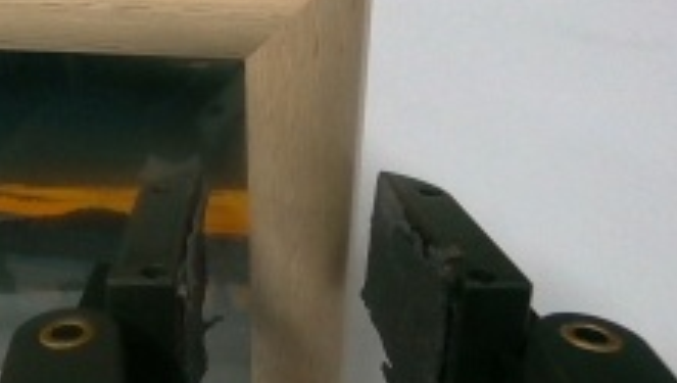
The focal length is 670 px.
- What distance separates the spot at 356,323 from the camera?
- approximately 18.5 centimetres
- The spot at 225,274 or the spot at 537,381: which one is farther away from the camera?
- the spot at 225,274
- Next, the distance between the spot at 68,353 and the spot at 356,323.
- approximately 12.9 centimetres
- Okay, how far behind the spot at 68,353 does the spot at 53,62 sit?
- approximately 2.3 centimetres
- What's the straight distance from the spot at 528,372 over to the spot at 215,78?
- approximately 4.8 centimetres
